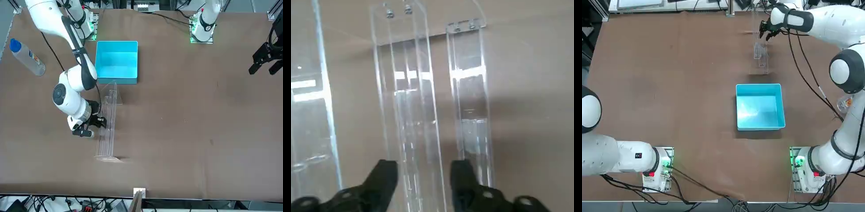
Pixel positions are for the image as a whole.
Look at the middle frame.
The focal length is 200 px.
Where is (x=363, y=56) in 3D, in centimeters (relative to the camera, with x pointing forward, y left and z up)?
(31.1, 10.9, 7.9)

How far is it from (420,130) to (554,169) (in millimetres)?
186

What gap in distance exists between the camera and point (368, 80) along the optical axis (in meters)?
0.31

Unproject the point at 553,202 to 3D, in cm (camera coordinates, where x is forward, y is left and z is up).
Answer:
(25.2, -15.9, -12.7)

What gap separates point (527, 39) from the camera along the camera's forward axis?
24.5 centimetres

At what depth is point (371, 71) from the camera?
12.16 inches

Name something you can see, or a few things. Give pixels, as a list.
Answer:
- clear rack [406,83]

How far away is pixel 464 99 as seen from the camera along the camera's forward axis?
10.73 inches

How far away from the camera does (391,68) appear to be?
0.975 feet

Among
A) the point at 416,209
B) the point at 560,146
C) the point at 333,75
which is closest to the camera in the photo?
the point at 560,146

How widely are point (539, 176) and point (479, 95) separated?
134mm

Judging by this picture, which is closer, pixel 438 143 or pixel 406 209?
pixel 438 143

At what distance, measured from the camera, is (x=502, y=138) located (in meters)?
0.26

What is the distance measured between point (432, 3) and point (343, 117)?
0.23 meters

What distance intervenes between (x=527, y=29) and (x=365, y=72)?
242 mm

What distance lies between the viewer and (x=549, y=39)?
0.780 ft

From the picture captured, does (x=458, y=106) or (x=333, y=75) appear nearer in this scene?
(x=458, y=106)

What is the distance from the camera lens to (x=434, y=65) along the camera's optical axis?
11.01 inches
